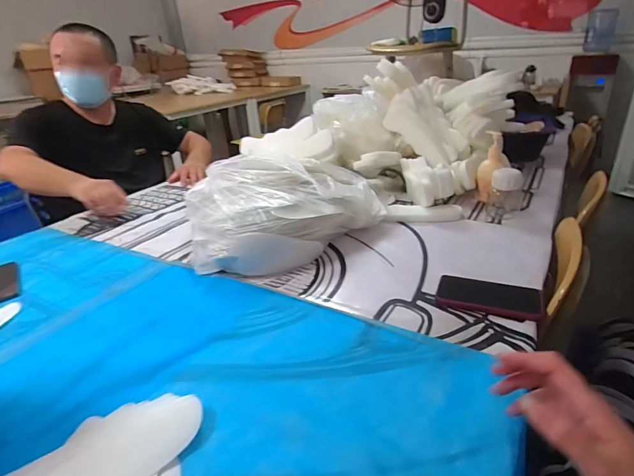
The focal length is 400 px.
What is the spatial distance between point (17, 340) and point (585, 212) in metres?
1.094

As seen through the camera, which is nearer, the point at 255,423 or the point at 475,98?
the point at 255,423

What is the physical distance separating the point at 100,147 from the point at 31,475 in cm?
142.5

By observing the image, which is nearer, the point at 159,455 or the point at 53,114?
the point at 159,455

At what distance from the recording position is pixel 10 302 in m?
0.789

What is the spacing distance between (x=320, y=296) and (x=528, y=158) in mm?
924

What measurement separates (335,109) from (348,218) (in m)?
0.559

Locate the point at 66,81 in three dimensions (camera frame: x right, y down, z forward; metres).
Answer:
(-0.799, -0.501, 1.335)

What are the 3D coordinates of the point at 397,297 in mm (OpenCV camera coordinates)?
(144, 105, 690)

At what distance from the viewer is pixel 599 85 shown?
2.187m

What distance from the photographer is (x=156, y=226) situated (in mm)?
1039

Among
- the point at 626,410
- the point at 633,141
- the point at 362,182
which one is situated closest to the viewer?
the point at 626,410

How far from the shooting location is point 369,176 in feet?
3.906

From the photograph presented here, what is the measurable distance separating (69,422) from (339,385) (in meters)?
0.335

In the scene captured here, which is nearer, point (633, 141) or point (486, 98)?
point (486, 98)

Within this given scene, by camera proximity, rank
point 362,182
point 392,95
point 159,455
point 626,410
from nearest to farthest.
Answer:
point 159,455, point 626,410, point 362,182, point 392,95

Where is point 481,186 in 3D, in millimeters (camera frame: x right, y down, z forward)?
(420, -130, 975)

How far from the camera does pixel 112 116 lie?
4.913 feet

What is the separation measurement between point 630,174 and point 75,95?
8.425 ft

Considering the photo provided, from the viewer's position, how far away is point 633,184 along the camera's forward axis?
6.561 feet

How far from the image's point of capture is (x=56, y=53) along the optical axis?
1271mm

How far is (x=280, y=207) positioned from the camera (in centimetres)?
79.0

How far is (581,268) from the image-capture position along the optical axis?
0.651m
